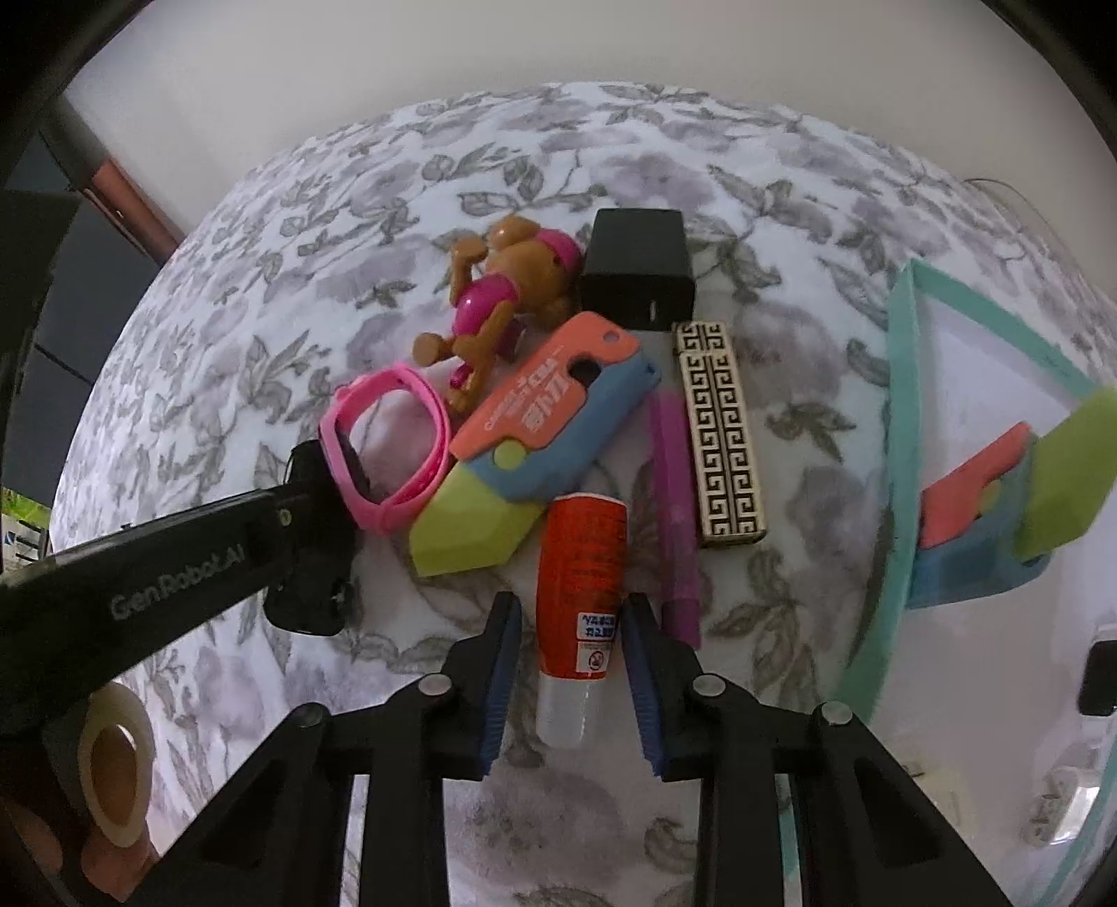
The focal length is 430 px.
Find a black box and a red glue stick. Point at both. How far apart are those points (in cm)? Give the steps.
Black box: at (639, 268), depth ≈ 13.7 cm
Red glue stick: at (580, 600), depth ≈ 10.9 cm
Offset in the image plane ≈ 10.9 cm
Depth offset = 13.7 - 10.9 = 2.8 cm
Straight-line distance = sqrt(offset in the image plane^2 + depth offset^2) = sqrt(10.9^2 + 2.8^2) = 11.3 cm
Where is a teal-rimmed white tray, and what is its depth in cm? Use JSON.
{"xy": [901, 418], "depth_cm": 11.7}
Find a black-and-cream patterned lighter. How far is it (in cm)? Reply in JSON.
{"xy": [723, 432], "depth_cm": 12.8}
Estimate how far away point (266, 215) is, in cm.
29.5
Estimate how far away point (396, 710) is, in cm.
6.7
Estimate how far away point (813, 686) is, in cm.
11.2
